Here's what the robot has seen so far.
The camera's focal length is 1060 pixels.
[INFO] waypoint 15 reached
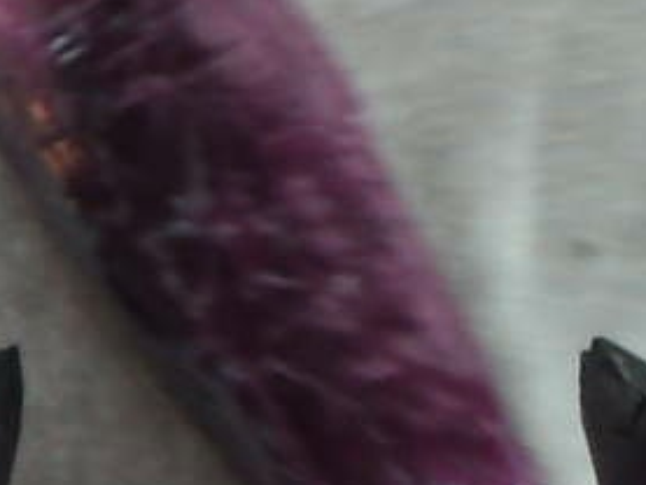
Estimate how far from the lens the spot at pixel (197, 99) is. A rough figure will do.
approx. 129 mm
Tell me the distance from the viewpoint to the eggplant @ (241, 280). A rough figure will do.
approx. 131 mm
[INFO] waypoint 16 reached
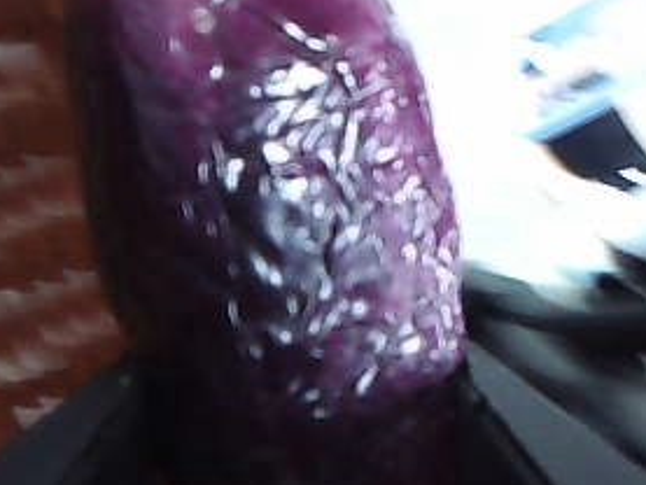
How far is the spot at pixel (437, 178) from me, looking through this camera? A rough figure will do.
approx. 122 mm
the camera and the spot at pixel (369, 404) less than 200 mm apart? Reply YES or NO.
YES
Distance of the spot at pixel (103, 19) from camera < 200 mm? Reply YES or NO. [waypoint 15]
YES
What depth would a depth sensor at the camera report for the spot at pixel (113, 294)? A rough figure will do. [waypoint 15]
approx. 136 mm
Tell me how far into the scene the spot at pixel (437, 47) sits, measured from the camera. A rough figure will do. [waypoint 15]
approx. 175 mm
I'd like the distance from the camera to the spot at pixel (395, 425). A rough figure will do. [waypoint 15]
approx. 134 mm
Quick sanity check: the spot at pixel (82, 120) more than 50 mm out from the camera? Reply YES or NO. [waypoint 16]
YES
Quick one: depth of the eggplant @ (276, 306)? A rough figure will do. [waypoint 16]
approx. 112 mm
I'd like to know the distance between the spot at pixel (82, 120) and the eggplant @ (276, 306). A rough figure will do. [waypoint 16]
approx. 30 mm
